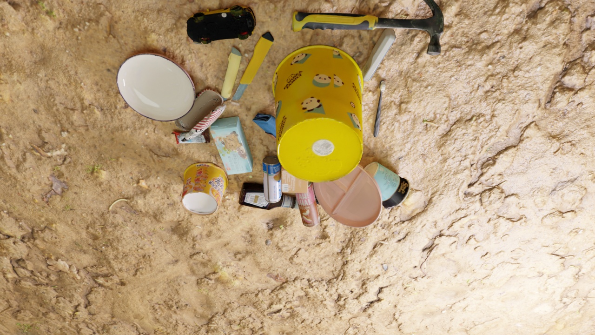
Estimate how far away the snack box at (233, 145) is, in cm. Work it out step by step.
Edge pixels: (222, 118), (241, 173)
True size across the line of sight ~ 16.4 cm
Apparent size = sqrt((241 - 222)**2 + (173 - 118)**2) = 58 px
Focal length ~ 430 px
Depth = focal length * true size / apparent size = 430 * 16.4 / 58 = 121.6 cm
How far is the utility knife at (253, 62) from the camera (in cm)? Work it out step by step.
Edge pixels: (270, 32), (233, 100)
True size across the line of sight ~ 18.8 cm
Apparent size = sqrt((270 - 233)**2 + (100 - 32)**2) = 77 px
Depth = focal length * true size / apparent size = 430 * 18.8 / 77 = 105.0 cm
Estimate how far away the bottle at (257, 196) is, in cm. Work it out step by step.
Edge pixels: (240, 192), (296, 204)
True size across the line of sight ~ 18.2 cm
Apparent size = sqrt((296 - 240)**2 + (204 - 192)**2) = 57 px
Depth = focal length * true size / apparent size = 430 * 18.2 / 57 = 137.3 cm
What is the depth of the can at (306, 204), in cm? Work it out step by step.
Edge pixels: (309, 183), (318, 224)
True size across the line of sight ~ 12.9 cm
Apparent size = sqrt((318 - 309)**2 + (224 - 183)**2) = 42 px
Depth = focal length * true size / apparent size = 430 * 12.9 / 42 = 132.1 cm
